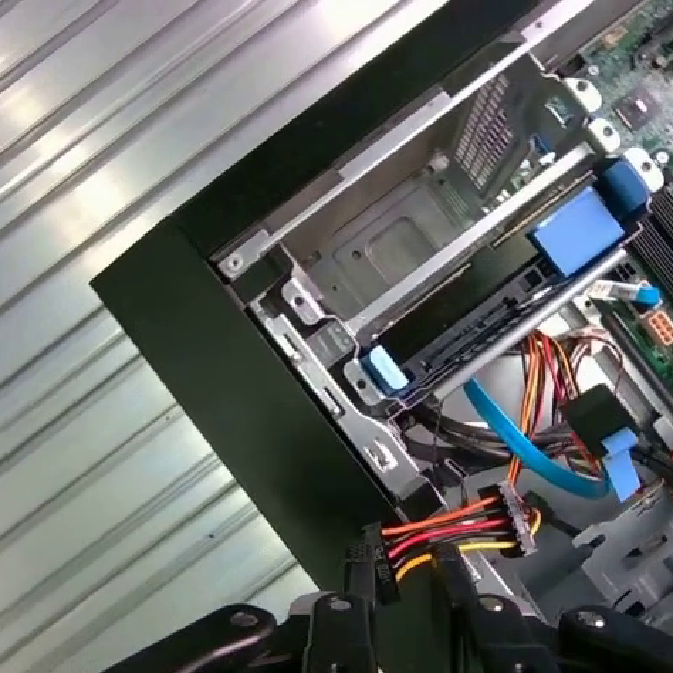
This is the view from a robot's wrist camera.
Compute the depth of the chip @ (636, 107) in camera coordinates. Approx. 13.1 in
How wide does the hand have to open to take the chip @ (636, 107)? Approx. 0.9 in
